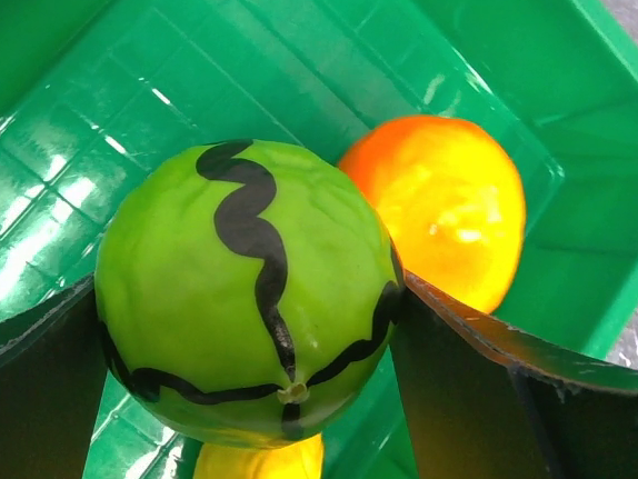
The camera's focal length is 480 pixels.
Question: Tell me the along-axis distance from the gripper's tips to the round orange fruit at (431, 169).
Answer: roughly 3.6 cm

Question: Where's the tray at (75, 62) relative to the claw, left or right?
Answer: left

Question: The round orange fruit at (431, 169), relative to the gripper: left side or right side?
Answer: right

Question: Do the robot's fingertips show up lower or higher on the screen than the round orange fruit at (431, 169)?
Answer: lower

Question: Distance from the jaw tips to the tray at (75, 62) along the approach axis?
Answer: roughly 8.7 cm

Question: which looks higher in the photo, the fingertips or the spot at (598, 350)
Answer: the fingertips

